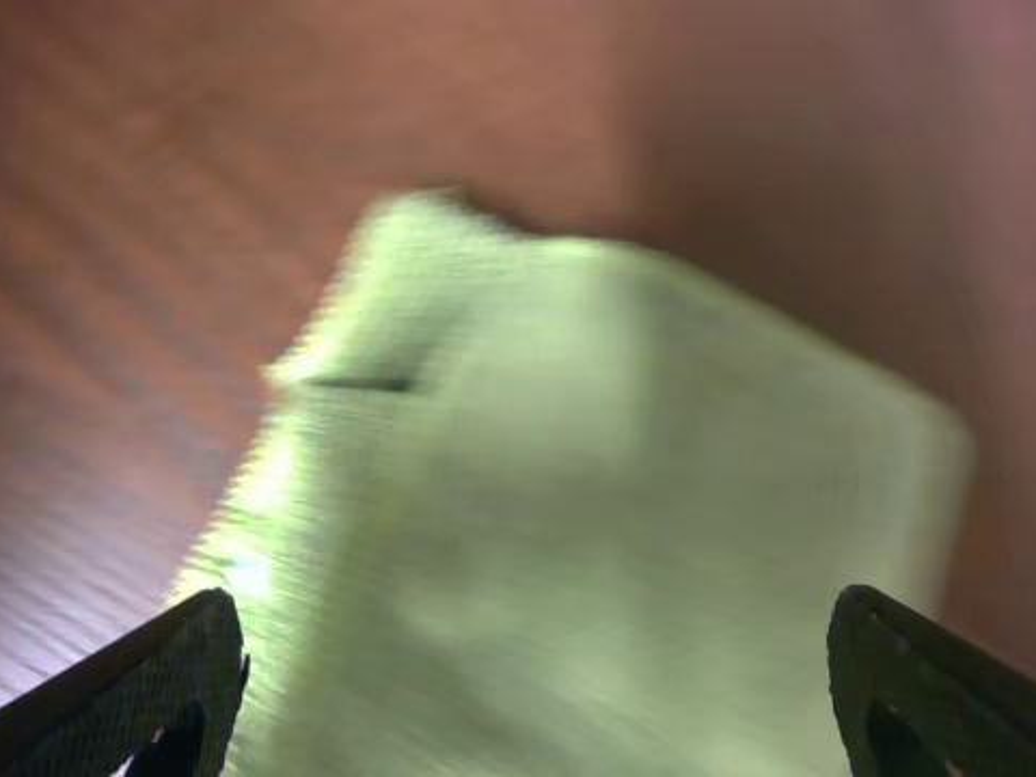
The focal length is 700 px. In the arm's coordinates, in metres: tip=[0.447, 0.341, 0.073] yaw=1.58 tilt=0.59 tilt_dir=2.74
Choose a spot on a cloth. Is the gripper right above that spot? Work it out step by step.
Cloth: at (594, 432)
Where the gripper would land: (444, 566)
Error right in the picture ≈ 0.036 m
Error up in the picture ≈ 0.032 m
Picture right, in the arm's axes = (cos(yaw), sin(yaw)) = (cos(1.58), sin(1.58)) = (-0.009, 1.000)
Picture up, in the arm's axes = (-sin(yaw), cos(yaw)) = (-1.000, -0.009)
Move = error right * picture right + error up * picture up = 0.036 * (-0.009, 1.000) + 0.032 * (-1.000, -0.009) = (-0.032, 0.036) m
Target = tip + move = (0.447, 0.341) + (-0.032, 0.036) = (0.415, 0.377) m
Distance to move = sqrt((-0.032)^2 + 0.036^2) = 0.048 m
Lined up (within 0.02 m)? 0.048 >= 0.02, so no
